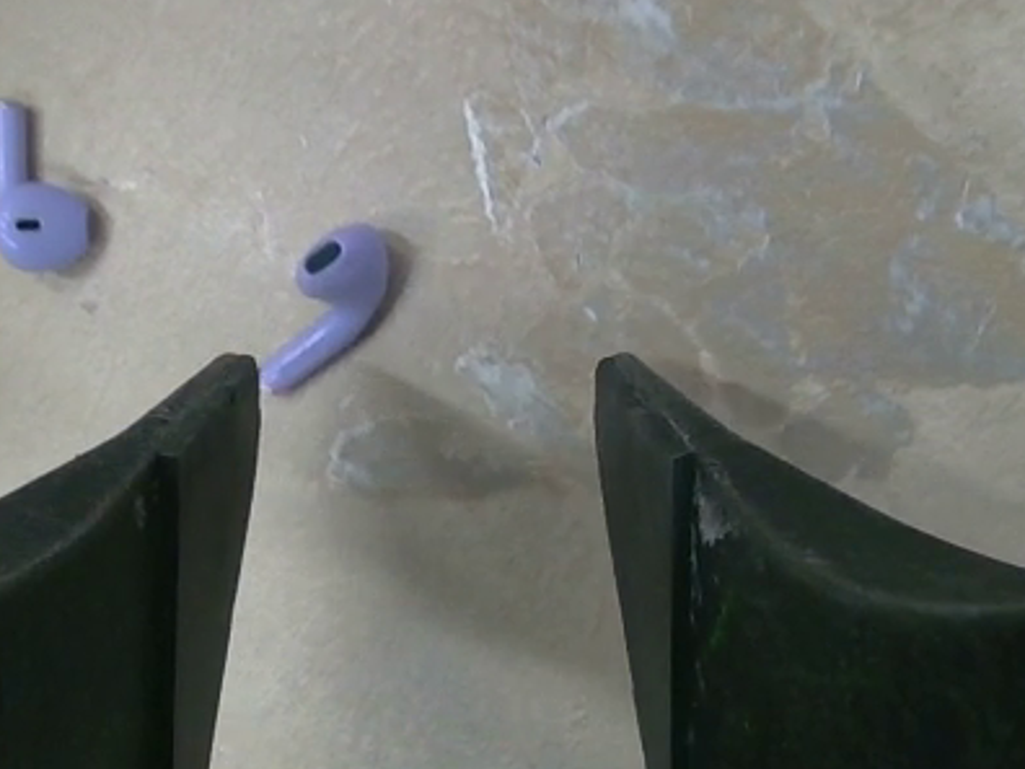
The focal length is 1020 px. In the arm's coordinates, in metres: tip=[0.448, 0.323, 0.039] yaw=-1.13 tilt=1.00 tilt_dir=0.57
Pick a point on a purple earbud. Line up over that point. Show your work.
Purple earbud: at (345, 267)
Spot straight below the gripper: (451, 374)
Error right in the picture ≈ -0.014 m
Error up in the picture ≈ 0.018 m
Picture right, in the arm's axes = (cos(yaw), sin(yaw)) = (cos(-1.13), sin(-1.13)) = (0.427, -0.904)
Picture up, in the arm's axes = (-sin(yaw), cos(yaw)) = (0.904, 0.427)
Move = error right * picture right + error up * picture up = -0.014 * (0.427, -0.904) + 0.018 * (0.904, 0.427) = (0.010, 0.020) m
New position = tip + move = (0.448, 0.323) + (0.010, 0.020) = (0.458, 0.343) m
Distance to move = sqrt(0.010^2 + 0.020^2) = 0.022 m
Lined up to begin with (within 0.02 m)? 0.022 >= 0.02, so no
